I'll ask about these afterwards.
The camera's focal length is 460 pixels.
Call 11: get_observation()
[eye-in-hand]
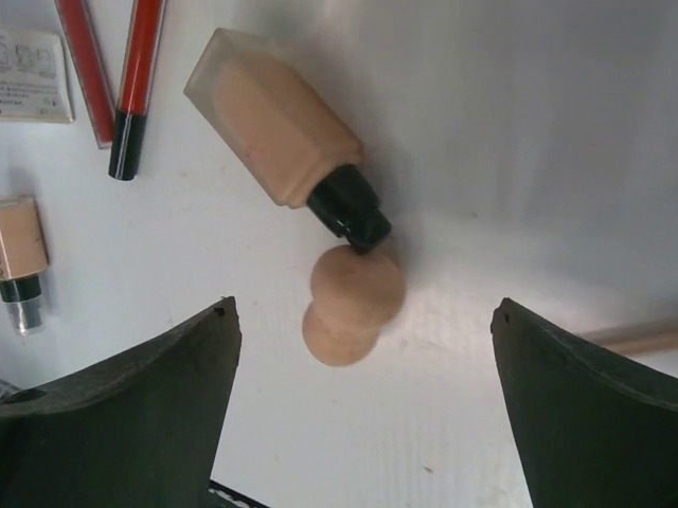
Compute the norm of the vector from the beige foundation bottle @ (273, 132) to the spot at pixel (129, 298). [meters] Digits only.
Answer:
0.183
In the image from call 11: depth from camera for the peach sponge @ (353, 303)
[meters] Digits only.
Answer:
0.169
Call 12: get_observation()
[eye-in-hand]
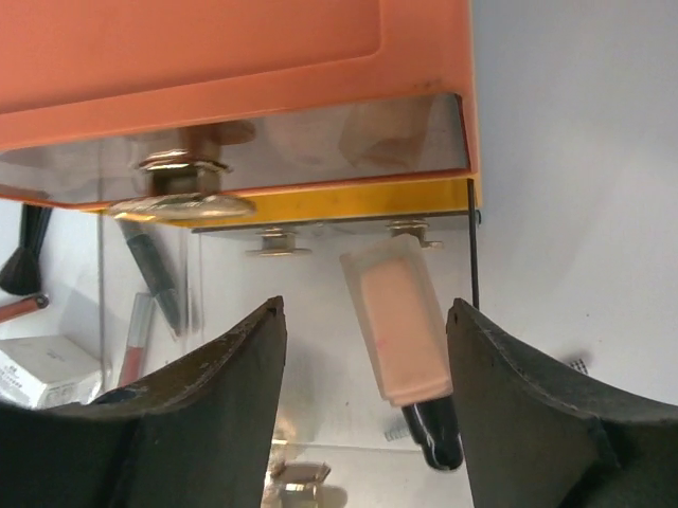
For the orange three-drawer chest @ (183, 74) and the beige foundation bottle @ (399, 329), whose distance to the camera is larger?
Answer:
beige foundation bottle
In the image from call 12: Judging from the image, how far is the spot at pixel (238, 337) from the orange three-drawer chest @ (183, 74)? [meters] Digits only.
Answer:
0.060
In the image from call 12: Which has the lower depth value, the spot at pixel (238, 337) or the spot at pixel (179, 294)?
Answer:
spot at pixel (238, 337)
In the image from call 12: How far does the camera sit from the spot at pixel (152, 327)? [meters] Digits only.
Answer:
0.357
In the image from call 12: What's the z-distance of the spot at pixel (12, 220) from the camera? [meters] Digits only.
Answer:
0.408
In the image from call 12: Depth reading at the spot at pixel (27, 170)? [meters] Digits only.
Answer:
0.134
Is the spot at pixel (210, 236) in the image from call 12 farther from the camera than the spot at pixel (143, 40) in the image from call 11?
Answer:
yes
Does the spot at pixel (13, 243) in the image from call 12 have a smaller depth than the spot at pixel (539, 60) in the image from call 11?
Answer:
no
